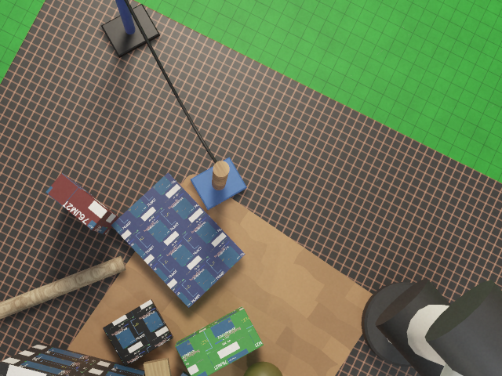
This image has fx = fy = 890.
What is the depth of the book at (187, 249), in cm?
143.8
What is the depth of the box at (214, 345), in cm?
135.8
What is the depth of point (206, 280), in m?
1.435
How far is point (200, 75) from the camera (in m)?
1.498
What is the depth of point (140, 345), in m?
1.425
